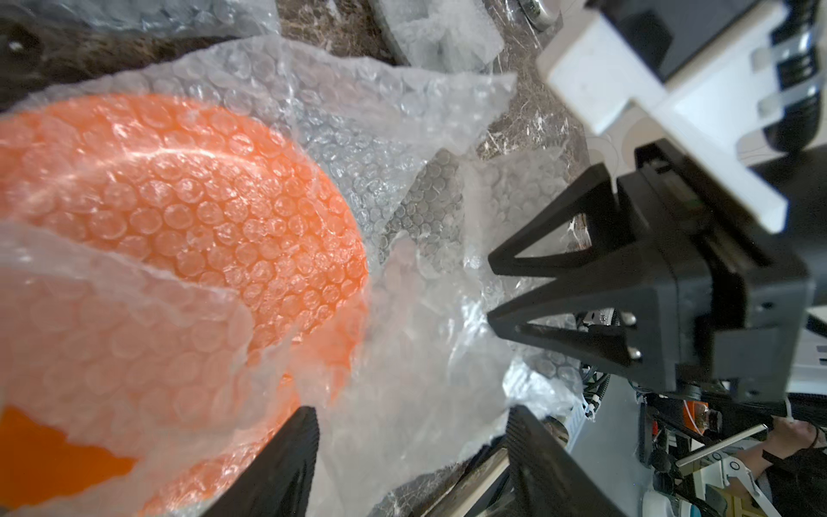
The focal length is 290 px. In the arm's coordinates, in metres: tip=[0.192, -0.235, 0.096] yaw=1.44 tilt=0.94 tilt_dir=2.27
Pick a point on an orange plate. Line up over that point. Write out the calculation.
Orange plate: at (165, 180)
Spot straight below the gripper: (311, 381)
Gap right in the image: about -0.067 m
Gap up in the image: about 0.082 m
Image right, in the arm's axes = (cos(yaw), sin(yaw)) = (cos(1.44), sin(1.44)) = (0.130, 0.991)
Image up, in the arm's axes = (-sin(yaw), cos(yaw)) = (-0.991, 0.130)
Move = gap right * image right + gap up * image up = -0.067 * (0.130, 0.991) + 0.082 * (-0.991, 0.130) = (-0.090, -0.056) m
New position = tip + move = (0.192, -0.235) + (-0.090, -0.056) = (0.102, -0.291) m
Length of the move = sqrt((-0.090)^2 + (-0.056)^2) = 0.106 m
Lined up already (within 0.02 m)? 0.106 >= 0.02, so no
